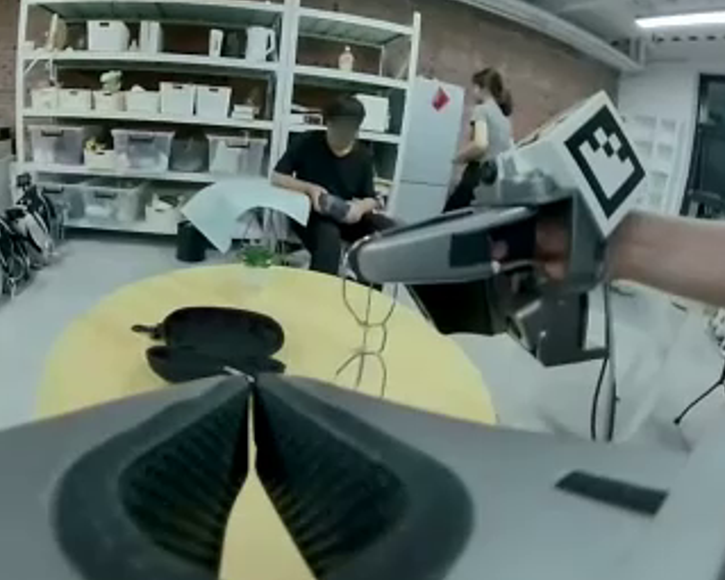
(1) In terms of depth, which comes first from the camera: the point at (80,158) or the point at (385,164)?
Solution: the point at (80,158)
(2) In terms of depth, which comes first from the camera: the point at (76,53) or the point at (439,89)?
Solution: the point at (76,53)
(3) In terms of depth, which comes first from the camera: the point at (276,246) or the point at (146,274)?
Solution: the point at (146,274)
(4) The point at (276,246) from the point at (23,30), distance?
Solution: 2.5 m
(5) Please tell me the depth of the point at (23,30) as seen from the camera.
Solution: 1.1 m
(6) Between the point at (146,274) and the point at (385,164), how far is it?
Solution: 2.0 m
